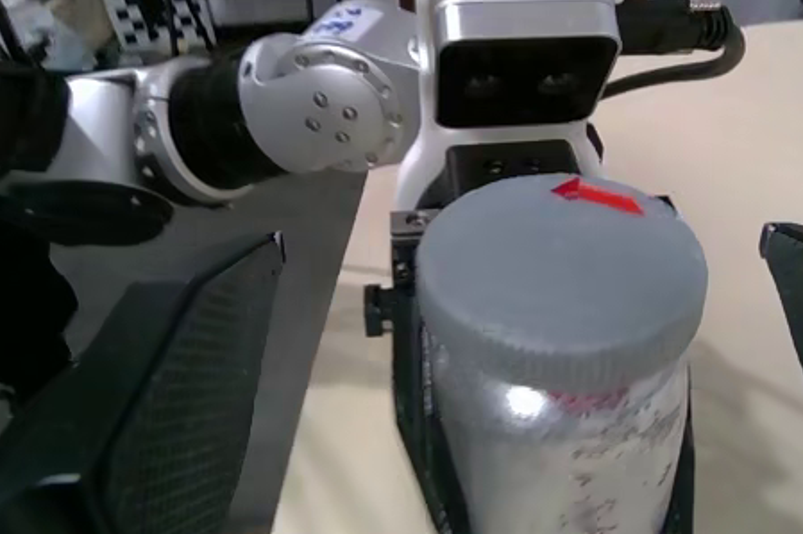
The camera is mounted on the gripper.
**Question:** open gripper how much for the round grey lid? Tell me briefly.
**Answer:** The round grey lid is approximately 4.6cm in width.

